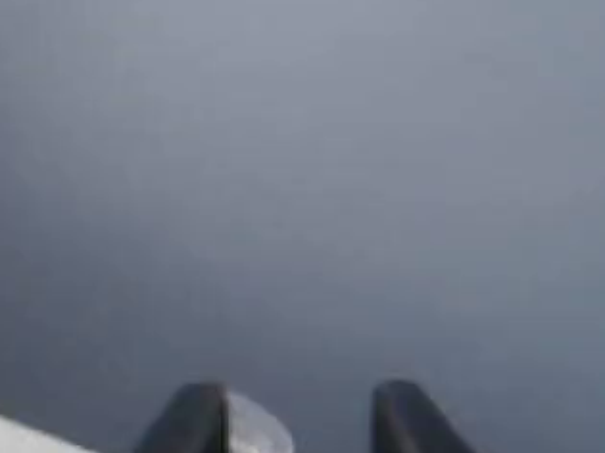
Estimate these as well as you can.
1. What distance is the spot at (471, 309) from the camera at? Use inches. Format: JSON
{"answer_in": 44.3}
2. Please report the distance between the lens and the spot at (208, 256). Use inches. Format: JSON
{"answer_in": 40.9}
3. Distance, the spot at (580, 64) to the spot at (350, 244)? Use inches. Format: JSON
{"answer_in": 12.8}
4. Compute the depth of the spot at (189, 125) in camera coordinates. Use inches. Format: JSON
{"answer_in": 39.0}
